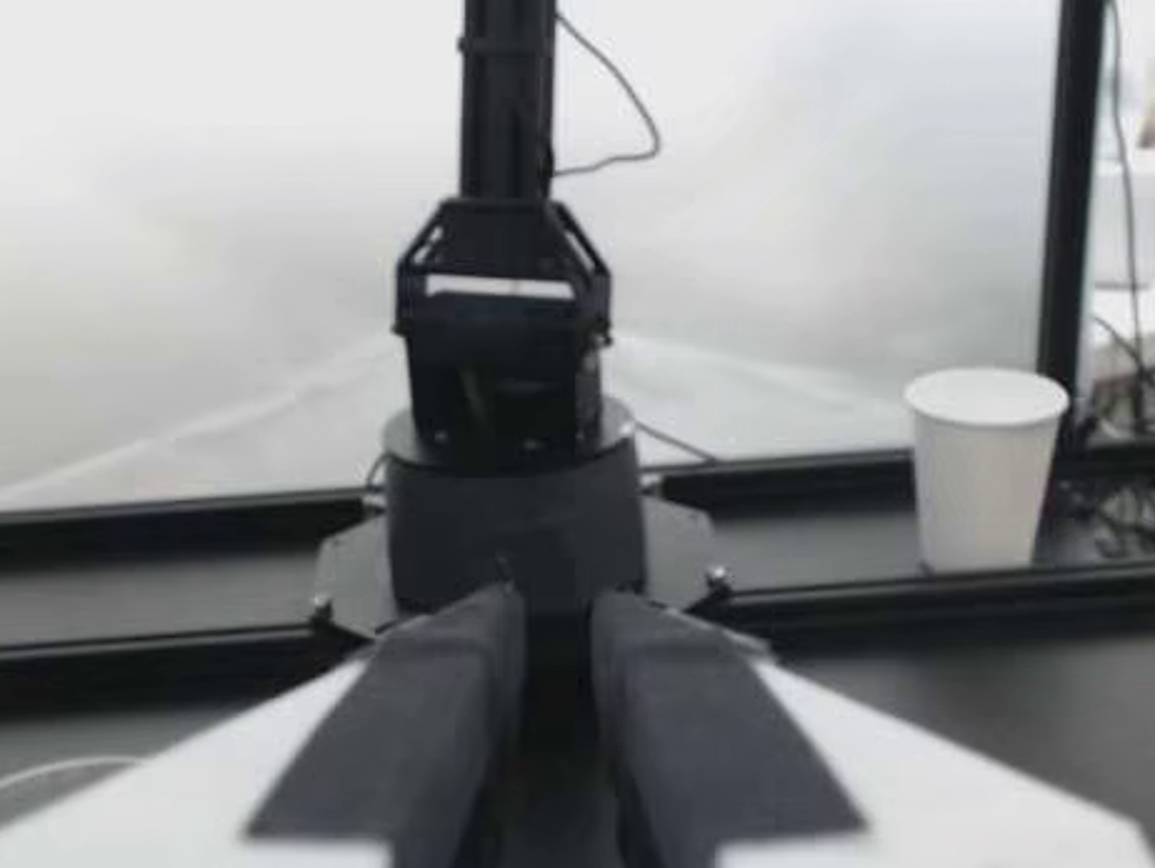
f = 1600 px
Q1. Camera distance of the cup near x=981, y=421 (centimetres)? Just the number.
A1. 73.6

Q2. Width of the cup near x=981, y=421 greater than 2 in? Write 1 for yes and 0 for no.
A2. 1

